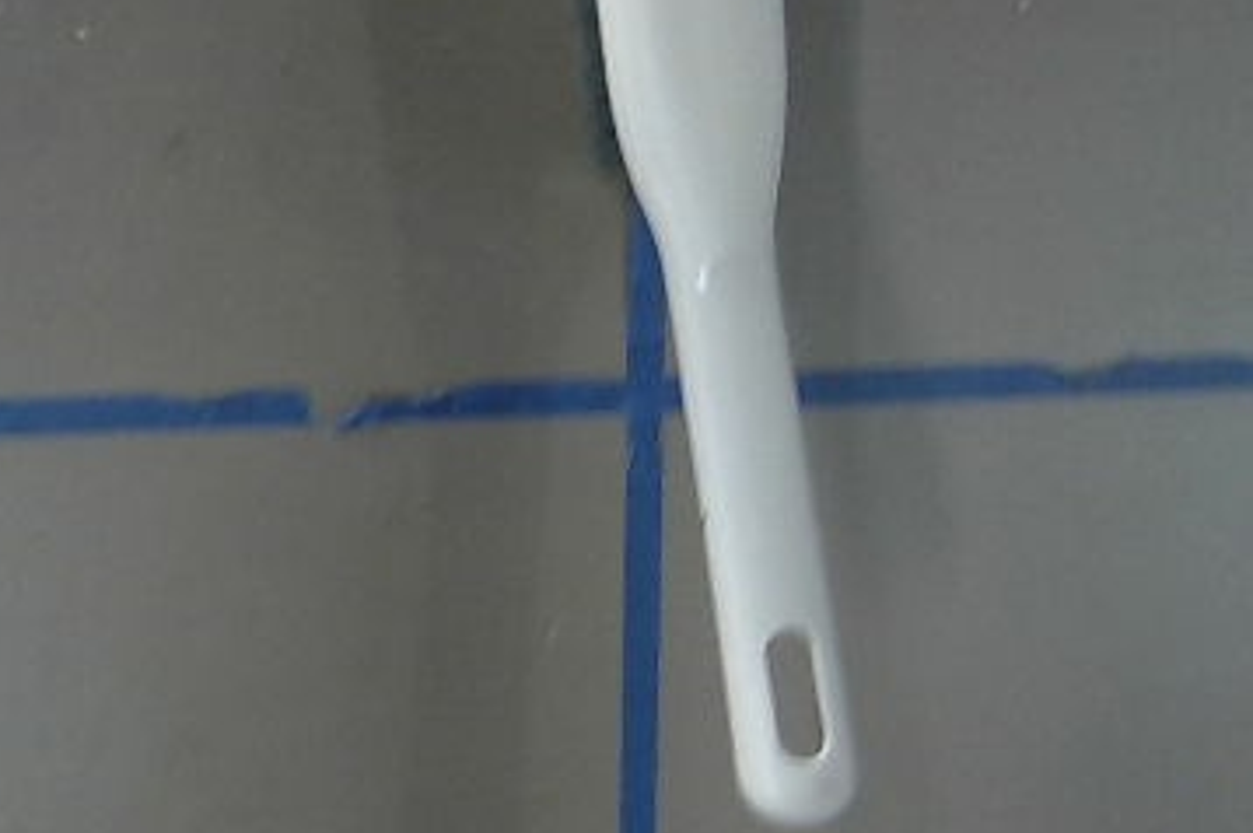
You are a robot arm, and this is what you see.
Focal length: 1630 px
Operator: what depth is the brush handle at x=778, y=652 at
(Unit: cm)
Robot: 35.3cm
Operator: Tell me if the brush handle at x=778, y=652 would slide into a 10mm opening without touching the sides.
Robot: no
